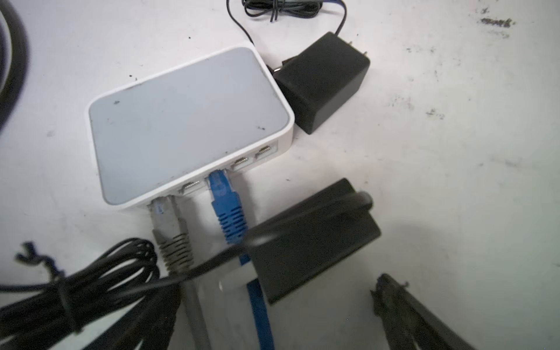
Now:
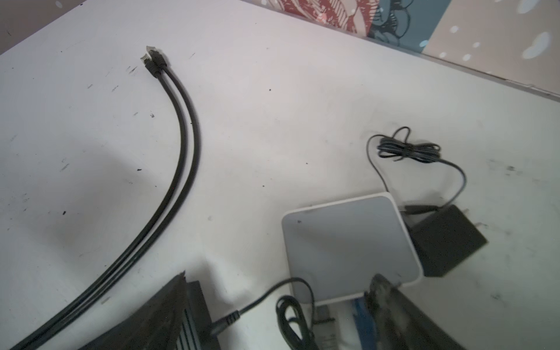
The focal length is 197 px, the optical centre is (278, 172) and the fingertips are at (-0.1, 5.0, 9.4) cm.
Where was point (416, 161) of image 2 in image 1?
[296, 18]
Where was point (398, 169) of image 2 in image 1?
[276, 31]
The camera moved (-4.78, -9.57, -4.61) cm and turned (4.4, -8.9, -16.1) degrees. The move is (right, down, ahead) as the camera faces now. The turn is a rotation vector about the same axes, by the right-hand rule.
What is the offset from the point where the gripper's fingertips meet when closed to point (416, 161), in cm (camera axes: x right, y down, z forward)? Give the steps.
Same point in image 1: (296, 18)
Lens distortion: small
Corrected for the turn = (296, 18) rotated by (-4.4, 8.9, 16.1) degrees = (365, 50)
Shift in y = 50 − 161 = -111 px
Pixels from centre = 50 − 172 = -122 px
Depth = (focal length × move down − pixels from centre × move ahead) ÷ shift = (197 × (-9.57) − (-122) × (-4.61)) ÷ (-111) = (-1885.29 − 562.42) ÷ (-111) = -2447.71 ÷ (-111) = 22.1 cm
Right of the camera = (x − centre x) × depth ÷ focal length = (416 − 278) × 22.1 ÷ 197 = 15.5 cm
Down from the camera = (y − centre y) × depth ÷ focal length = (161 − 172) × 22.1 ÷ 197 = -1.2 cm
From the fingertips = (right, down, depth) − fingertips = (15.5, -1.2, 22.1) − (-0.1, 5.0, 9.4) = (15.6, -6.2, 12.7) cm
If I closed now, would that point be between the fingertips? no
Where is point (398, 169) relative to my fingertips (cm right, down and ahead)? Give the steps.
Same point in image 1: (276, 31)
Lens distortion: small
Corrected for the turn = (276, 31) rotated by (-4.4, 8.9, 16.1) degrees = (342, 58)
Shift in y = 58 − 169 = -111 px
Pixels from centre = 58 − 172 = -114 px
Depth = (focal length × move down − pixels from centre × move ahead) ÷ shift = (197 × (-9.57) − (-114) × (-4.61)) ÷ (-111) = (-1885.29 − 525.54) ÷ (-111) = -2410.83 ÷ (-111) = 21.7 cm
Right of the camera = (x − centre x) × depth ÷ focal length = (398 − 278) × 21.7 ÷ 197 = 13.2 cm
Down from the camera = (y − centre y) × depth ÷ focal length = (169 − 172) × 21.7 ÷ 197 = -0.3 cm
From the fingertips = (right, down, depth) − fingertips = (13.2, -0.3, 21.7) − (-0.1, 5.0, 9.4) = (13.3, -5.3, 12.3) cm
If I closed now, would that point be between the fingertips? no
